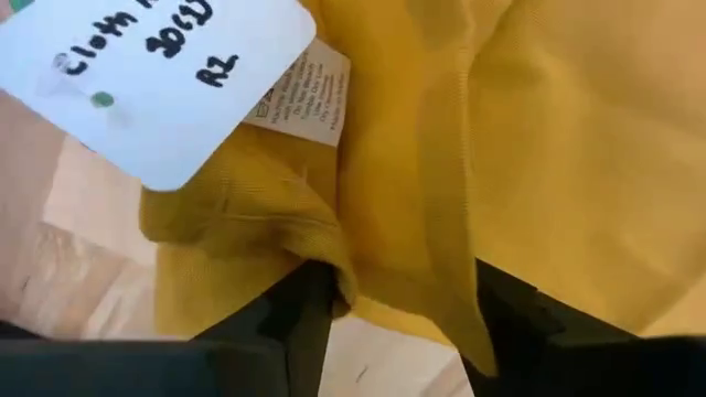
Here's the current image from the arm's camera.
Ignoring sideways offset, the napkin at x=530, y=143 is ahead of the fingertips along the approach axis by 1.3 inches.
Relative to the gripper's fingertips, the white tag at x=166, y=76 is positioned 1.8 inches to the left, 2.2 inches up and 1.0 inches back.
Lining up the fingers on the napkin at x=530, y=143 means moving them 2.1 inches to the right and 1.2 inches up.
